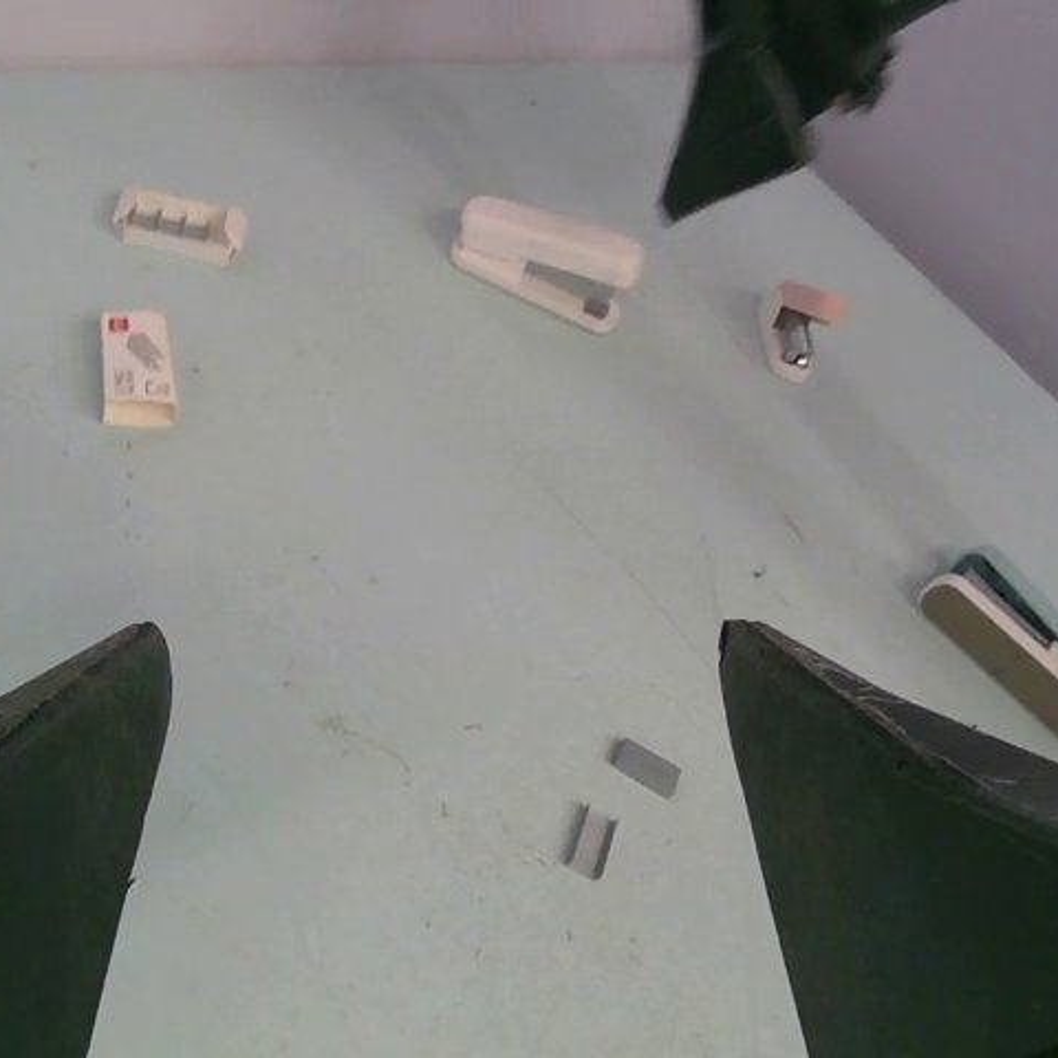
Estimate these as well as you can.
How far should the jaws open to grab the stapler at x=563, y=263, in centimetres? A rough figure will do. 5 cm
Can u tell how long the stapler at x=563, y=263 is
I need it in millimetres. 100 mm
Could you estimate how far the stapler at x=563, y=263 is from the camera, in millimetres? 528 mm
